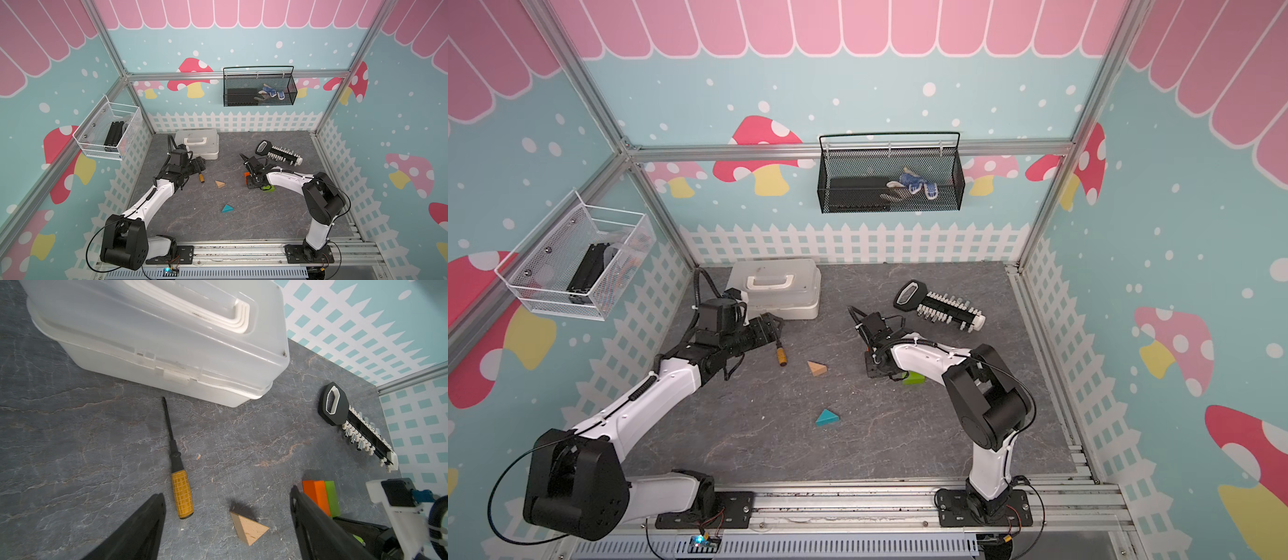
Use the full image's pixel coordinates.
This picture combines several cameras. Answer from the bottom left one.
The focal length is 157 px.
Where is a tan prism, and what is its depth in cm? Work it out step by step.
Position in the image: (249, 526)
Opposite edges: (240, 539), (249, 519)
Size in pixels = √((249 - 240)² + (539 - 519)²) = 22 px
Actual size ≈ 3.1 cm
Distance from the camera = focal length · actual size / size in pixels = 157 · 3.1 / 22 = 22.1 cm
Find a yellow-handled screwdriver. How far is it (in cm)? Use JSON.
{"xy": [182, 493], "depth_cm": 20.3}
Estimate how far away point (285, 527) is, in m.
0.280
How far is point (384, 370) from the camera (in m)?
0.602
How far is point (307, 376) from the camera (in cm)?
44.0
